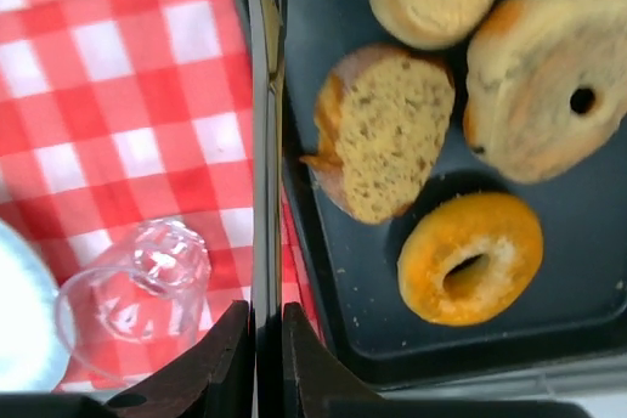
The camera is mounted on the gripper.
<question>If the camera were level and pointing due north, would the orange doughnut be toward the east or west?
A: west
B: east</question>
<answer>B: east</answer>
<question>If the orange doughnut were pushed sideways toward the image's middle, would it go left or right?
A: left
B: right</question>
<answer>A: left</answer>
